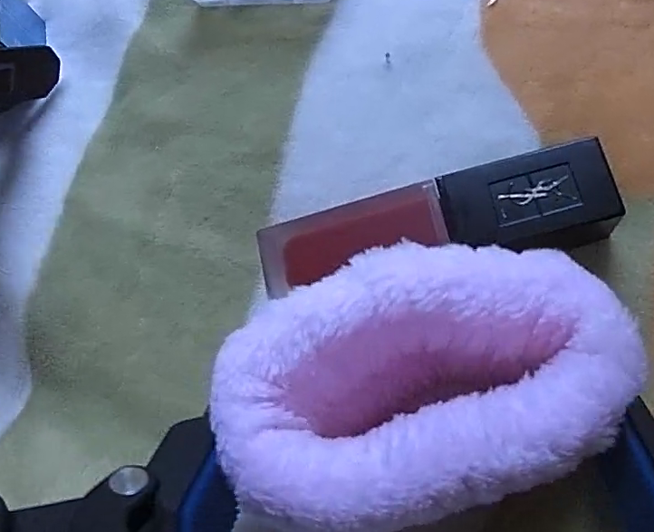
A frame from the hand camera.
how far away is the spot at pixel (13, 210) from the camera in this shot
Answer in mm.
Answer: 166 mm.
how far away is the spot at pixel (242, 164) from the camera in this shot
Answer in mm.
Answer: 149 mm.
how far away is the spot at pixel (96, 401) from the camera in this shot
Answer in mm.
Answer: 143 mm.
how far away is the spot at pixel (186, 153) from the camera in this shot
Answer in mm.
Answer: 154 mm.
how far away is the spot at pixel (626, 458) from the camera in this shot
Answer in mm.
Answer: 82 mm.
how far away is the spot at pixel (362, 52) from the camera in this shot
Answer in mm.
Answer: 147 mm.
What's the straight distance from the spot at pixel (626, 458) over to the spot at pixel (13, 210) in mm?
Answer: 186 mm.
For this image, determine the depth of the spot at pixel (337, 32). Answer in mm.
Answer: 151 mm.
